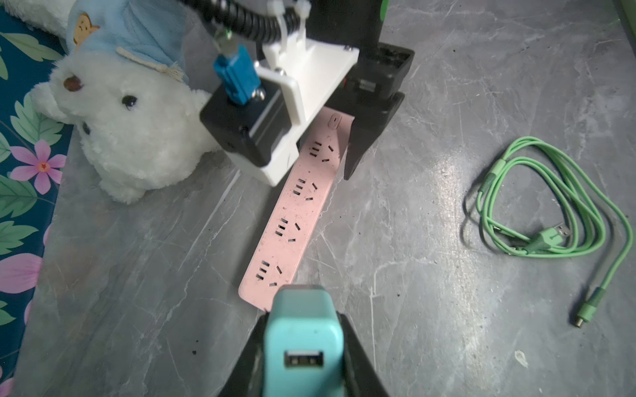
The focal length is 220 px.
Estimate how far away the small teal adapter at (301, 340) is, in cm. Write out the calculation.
Actual size ≈ 2.5 cm
Endpoints: (264, 340), (344, 340)
Size in pixels = 344 − 264 = 80 px
Depth = focal length × actual size / size in pixels = 220 × 2.5 / 80 = 6.9 cm
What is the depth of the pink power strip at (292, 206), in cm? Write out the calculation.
Actual size ≈ 4.6 cm
Endpoints: (278, 200), (318, 218)
Size in pixels = √((318 − 278)² + (218 − 200)²) = 44 px
Depth = focal length × actual size / size in pixels = 220 × 4.6 / 44 = 23.0 cm
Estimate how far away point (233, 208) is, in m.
0.258
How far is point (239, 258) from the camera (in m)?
0.243
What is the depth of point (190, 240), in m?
0.254
